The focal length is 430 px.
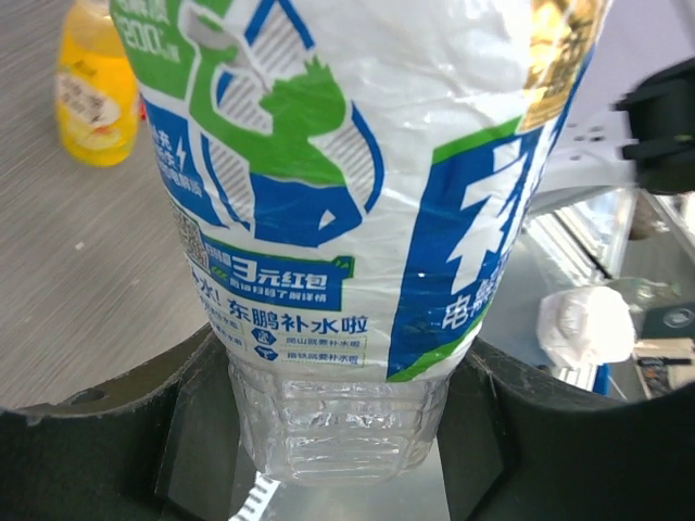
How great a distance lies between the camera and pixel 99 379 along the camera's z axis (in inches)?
15.86

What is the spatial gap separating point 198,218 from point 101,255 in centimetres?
43.0

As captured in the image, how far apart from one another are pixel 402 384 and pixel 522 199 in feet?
0.162

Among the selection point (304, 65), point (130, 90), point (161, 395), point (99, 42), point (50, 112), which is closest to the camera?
point (304, 65)

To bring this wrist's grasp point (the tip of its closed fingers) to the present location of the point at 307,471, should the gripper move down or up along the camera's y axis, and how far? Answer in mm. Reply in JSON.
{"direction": "down", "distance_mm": 42}

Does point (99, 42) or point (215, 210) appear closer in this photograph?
point (215, 210)

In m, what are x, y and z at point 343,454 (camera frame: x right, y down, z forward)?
(-0.001, 0.053, 0.117)

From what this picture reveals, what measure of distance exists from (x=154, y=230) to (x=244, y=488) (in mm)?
292

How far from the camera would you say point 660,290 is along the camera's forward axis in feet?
2.409

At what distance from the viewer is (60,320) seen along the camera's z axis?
39.7cm

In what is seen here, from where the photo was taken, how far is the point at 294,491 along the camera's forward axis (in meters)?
0.473

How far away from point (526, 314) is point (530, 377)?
72.3 centimetres

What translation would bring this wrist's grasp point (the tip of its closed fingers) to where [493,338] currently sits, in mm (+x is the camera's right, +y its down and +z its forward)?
(240, 105, 544)

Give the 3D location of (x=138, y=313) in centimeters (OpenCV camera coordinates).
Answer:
(-21.5, 5.1, 43.3)

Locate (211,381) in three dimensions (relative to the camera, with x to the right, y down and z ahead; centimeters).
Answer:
(-3.3, 2.8, 10.1)

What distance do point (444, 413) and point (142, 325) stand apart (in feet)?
1.303

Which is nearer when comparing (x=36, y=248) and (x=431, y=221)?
(x=431, y=221)

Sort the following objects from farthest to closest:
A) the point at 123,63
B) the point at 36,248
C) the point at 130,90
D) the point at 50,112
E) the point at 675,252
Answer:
the point at 675,252 > the point at 50,112 > the point at 36,248 > the point at 130,90 > the point at 123,63

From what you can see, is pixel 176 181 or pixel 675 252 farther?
pixel 675 252

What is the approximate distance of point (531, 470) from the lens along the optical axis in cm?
6.4

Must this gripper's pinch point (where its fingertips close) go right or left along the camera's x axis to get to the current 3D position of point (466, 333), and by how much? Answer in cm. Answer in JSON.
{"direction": "right", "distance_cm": 2.6}

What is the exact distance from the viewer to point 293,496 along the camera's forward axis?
472 millimetres

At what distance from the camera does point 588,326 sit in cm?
67.4

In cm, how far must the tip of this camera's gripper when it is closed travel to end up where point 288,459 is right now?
5.0

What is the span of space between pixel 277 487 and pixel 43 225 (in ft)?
1.185

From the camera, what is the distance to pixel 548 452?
0.190ft

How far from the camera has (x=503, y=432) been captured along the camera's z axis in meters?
0.074
